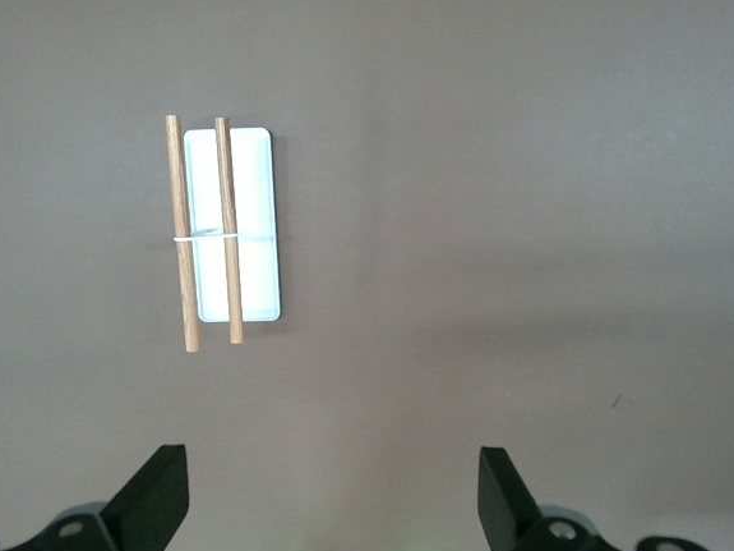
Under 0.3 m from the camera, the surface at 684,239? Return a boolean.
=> False
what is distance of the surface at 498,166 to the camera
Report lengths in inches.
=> The surface at 498,166 appears at a camera distance of 24.2 in.
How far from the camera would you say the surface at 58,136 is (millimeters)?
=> Seen from the camera, the surface at 58,136 lies at a depth of 613 mm.
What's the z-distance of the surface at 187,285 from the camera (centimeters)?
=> The surface at 187,285 appears at a camera distance of 51.1 cm.
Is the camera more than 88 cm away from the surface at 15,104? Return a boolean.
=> False
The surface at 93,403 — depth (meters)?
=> From where the picture was taken, the surface at 93,403 is about 0.662 m away.
